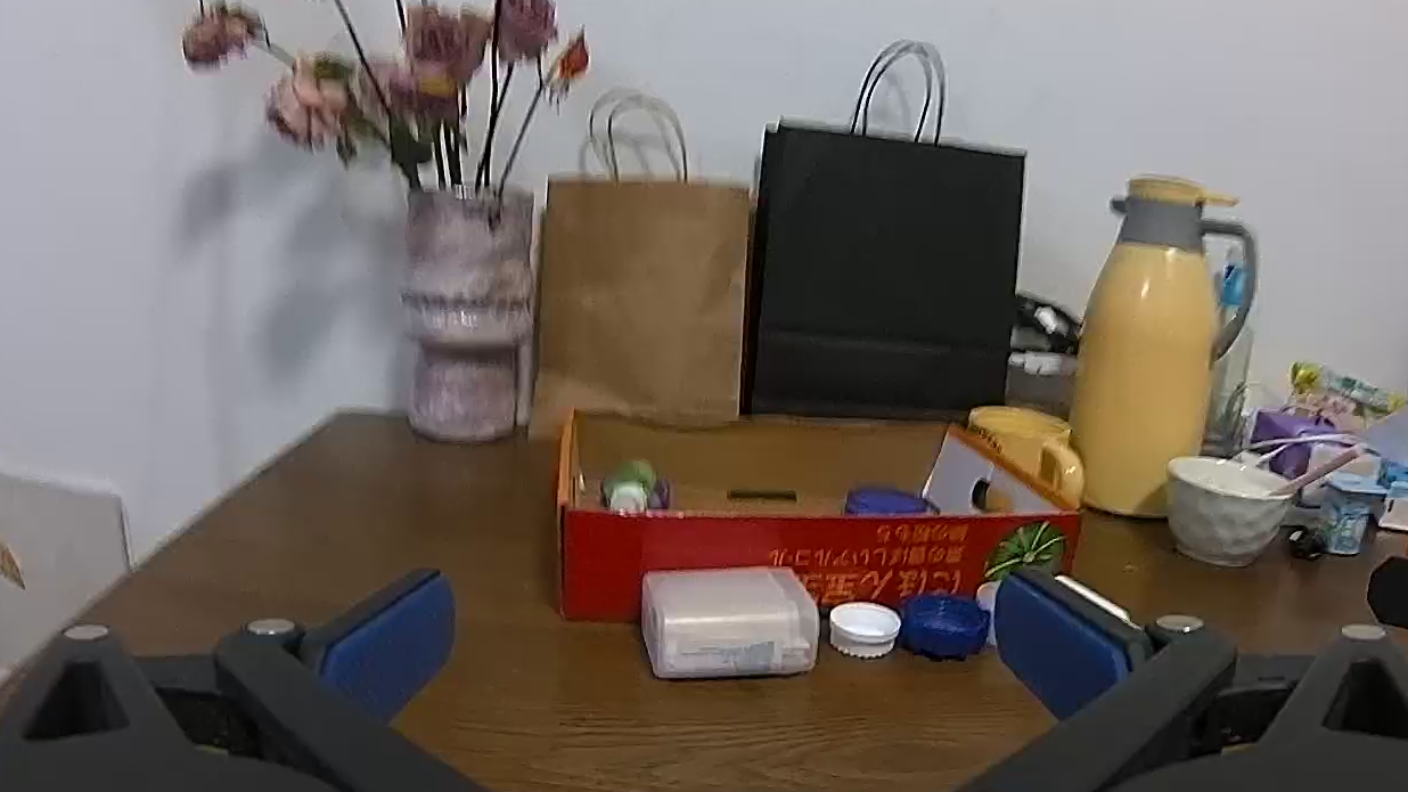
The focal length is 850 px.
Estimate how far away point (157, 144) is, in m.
0.808
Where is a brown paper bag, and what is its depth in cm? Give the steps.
Location: (639, 321)
Opposite edges: (539, 304), (744, 315)
Size in the image = sqrt((744 - 539)**2 + (315 - 304)**2) = 205 px
Real size ~ 20.5 cm
Depth = focal length * real size / size in the image = 850 * 20.5 / 205 = 85.0 cm
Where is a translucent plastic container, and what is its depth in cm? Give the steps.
Location: (753, 620)
Opposite edges: (643, 626), (818, 619)
Size in the image = sqrt((818 - 643)**2 + (626 - 619)**2) = 175 px
Real size ~ 9.0 cm
Depth = focal length * real size / size in the image = 850 * 9.0 / 175 = 43.7 cm
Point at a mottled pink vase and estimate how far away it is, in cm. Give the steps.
Location: (468, 296)
Opposite edges: (406, 315), (531, 315)
Size in the image = 531 - 406 = 125 px
Real size ~ 12.0 cm
Depth = focal length * real size / size in the image = 850 * 12.0 / 125 = 81.6 cm
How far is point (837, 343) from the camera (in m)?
0.799
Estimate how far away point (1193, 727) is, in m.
0.079
